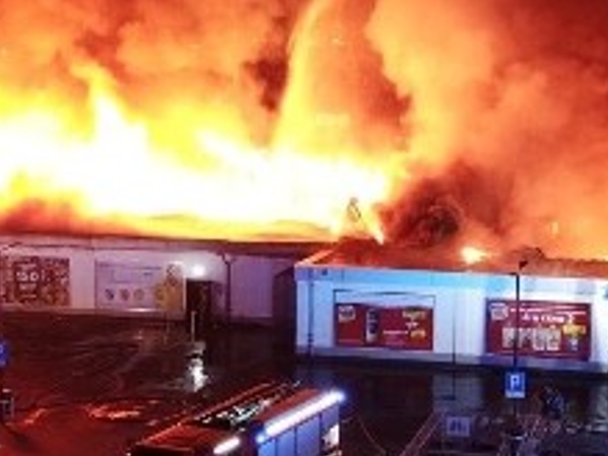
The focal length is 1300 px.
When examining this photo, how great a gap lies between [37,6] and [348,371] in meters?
20.5

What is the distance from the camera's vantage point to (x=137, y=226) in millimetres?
37981

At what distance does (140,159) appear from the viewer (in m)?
44.3

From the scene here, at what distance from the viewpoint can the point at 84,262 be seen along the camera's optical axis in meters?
36.0

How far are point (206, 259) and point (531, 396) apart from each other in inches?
410

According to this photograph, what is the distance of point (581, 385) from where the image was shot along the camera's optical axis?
97.0 ft

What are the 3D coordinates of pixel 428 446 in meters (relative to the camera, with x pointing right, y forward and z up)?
(2.38, 24.73, -4.13)

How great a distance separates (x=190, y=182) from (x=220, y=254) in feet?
28.9

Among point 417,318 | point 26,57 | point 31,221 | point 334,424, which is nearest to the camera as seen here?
point 334,424

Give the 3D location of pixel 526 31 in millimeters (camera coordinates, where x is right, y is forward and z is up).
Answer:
(7527, 43606, 6642)

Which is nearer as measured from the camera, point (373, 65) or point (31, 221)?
point (31, 221)

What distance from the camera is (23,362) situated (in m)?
31.5

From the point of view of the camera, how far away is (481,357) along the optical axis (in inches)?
1220

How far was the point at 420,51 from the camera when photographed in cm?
4254

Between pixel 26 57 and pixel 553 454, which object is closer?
pixel 553 454

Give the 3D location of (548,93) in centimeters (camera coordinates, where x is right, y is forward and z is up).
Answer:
(797, 4197, 440)

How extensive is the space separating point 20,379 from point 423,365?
9219mm

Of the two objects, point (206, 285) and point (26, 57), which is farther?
point (26, 57)

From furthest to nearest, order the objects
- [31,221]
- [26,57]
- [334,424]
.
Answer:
[26,57] > [31,221] > [334,424]

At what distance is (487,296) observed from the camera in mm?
30731

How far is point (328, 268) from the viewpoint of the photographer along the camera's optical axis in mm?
31458

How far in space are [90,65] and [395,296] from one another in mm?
18068

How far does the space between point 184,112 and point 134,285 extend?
1049 centimetres
